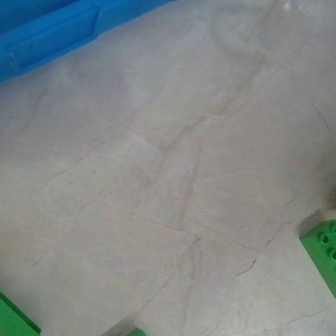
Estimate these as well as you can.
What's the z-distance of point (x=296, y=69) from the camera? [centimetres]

about 39.6 cm

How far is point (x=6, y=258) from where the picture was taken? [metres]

about 0.274 m

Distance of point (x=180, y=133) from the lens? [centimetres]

about 33.9 cm

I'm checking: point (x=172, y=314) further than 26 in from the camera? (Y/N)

N

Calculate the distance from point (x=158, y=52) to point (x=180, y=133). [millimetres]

about 80 mm

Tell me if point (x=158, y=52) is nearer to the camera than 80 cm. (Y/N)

Y

